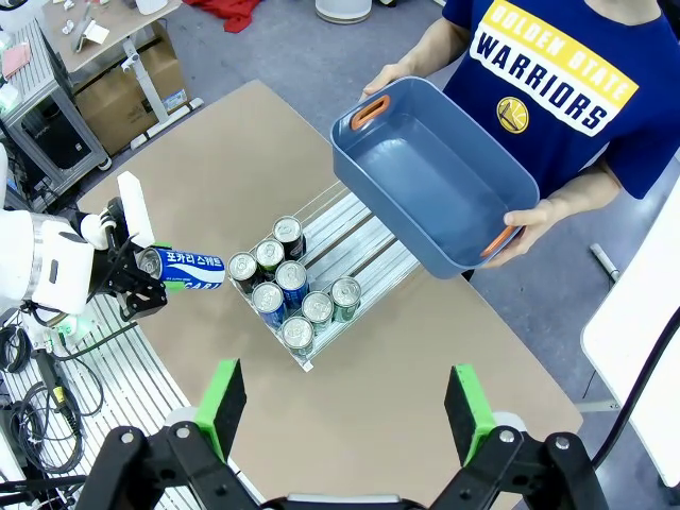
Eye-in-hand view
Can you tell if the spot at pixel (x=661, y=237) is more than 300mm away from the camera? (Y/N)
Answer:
Y
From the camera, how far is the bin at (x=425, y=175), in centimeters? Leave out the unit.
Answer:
61.8
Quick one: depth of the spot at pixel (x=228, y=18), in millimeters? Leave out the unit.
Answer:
2275
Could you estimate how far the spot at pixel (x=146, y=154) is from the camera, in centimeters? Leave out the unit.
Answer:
86.7
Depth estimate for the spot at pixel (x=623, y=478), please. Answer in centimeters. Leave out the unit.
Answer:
139.2
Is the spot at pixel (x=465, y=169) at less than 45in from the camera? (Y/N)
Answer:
Y
